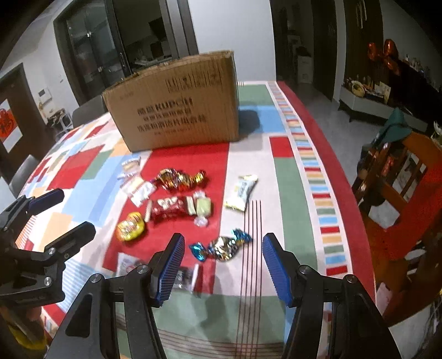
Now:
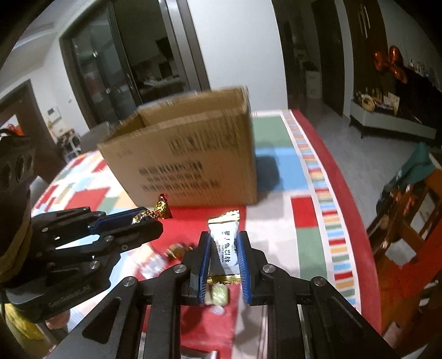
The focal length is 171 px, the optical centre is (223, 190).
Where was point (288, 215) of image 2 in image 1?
[266, 148]
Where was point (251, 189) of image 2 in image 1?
[233, 124]
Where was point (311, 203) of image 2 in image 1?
[288, 141]
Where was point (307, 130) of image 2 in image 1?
[289, 95]
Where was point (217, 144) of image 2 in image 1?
[205, 81]
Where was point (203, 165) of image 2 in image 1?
[193, 100]
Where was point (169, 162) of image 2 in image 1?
[164, 100]
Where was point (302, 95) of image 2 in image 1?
[293, 78]
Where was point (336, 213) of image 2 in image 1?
[310, 149]
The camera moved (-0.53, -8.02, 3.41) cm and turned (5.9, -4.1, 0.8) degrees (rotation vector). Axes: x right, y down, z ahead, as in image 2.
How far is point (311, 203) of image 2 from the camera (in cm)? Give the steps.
In image 1: (288, 141)
Lens distortion: too large to triangulate
Depth by eye ≈ 24.1 cm
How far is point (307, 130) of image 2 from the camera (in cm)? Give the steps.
In image 1: (289, 95)
Lens distortion: too large to triangulate
Depth by eye ≈ 40.6 cm
